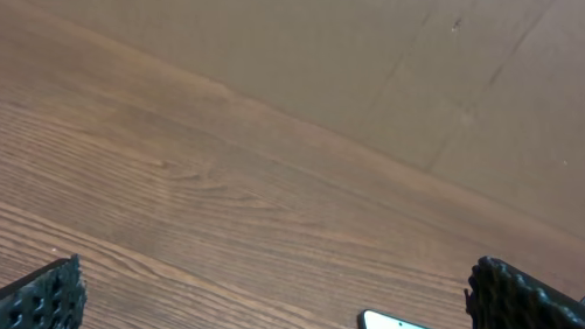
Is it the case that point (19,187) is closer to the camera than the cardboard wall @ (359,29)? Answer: yes
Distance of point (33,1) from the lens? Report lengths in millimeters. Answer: 543
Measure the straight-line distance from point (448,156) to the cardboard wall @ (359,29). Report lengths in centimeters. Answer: 27.4
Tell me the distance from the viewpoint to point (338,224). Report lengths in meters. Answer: 0.433
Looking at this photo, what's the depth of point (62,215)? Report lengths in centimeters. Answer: 28.0
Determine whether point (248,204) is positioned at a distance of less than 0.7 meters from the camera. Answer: yes
